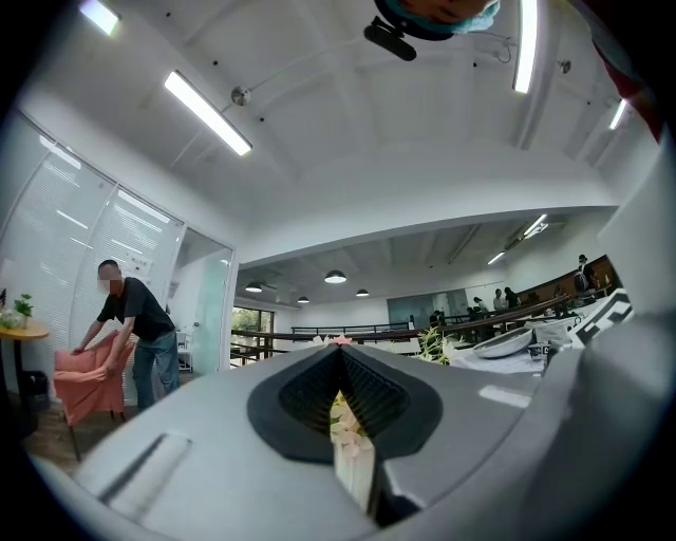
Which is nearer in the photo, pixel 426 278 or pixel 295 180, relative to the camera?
pixel 295 180

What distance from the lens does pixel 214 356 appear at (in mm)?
1944

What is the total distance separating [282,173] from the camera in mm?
2543

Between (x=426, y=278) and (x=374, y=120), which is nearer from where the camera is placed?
(x=374, y=120)

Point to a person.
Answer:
[128,329]

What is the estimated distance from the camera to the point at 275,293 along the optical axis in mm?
6060

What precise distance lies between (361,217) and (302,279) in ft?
18.655

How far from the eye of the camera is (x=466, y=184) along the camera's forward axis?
164.3 cm

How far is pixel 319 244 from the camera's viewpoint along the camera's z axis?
2.175 m

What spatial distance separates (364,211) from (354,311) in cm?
567.5

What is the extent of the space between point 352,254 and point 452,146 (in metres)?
4.397

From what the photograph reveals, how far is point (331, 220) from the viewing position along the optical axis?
7.284 ft

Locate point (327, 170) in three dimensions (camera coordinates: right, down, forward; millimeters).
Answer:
(-184, -1734, 2579)

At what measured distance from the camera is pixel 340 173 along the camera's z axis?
2448mm

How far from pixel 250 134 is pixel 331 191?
1599 millimetres

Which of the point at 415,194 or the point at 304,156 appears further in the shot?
the point at 304,156

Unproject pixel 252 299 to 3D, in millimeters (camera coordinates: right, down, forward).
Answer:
(-3557, 1322, 6128)

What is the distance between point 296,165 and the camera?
2.538 metres
